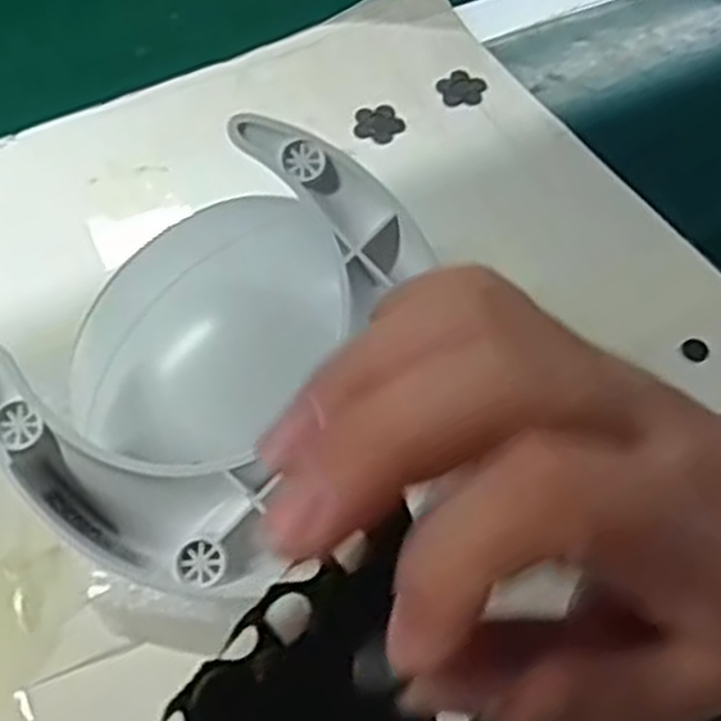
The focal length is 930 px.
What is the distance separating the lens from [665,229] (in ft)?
1.41

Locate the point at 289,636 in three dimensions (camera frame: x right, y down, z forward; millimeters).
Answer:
(-13, 52, 189)

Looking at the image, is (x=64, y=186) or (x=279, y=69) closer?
(x=64, y=186)

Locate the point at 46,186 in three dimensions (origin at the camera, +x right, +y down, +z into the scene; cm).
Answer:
(-15.2, -8.5, 45.8)

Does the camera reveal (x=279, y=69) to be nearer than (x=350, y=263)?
No

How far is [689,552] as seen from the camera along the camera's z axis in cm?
15.6

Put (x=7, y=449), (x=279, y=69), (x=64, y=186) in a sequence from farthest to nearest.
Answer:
(x=279, y=69) → (x=64, y=186) → (x=7, y=449)

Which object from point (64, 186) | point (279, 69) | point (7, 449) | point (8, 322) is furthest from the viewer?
point (279, 69)

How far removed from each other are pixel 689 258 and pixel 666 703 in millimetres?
290

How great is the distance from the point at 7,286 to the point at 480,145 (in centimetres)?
23.4

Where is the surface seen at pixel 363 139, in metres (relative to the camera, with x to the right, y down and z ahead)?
(0.002, -0.114, 0.472)

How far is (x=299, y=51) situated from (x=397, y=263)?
0.970 ft

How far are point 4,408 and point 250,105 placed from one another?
296mm

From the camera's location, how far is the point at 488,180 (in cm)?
45.6

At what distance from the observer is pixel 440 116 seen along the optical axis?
0.48 meters

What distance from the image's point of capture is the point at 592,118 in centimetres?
46.9

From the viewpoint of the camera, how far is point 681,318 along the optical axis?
0.41 meters

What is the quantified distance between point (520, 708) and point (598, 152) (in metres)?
0.35

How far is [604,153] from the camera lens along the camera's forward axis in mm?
454

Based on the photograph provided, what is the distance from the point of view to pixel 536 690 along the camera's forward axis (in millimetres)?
160

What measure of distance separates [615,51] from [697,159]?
3.92 inches

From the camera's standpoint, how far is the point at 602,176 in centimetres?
44.5
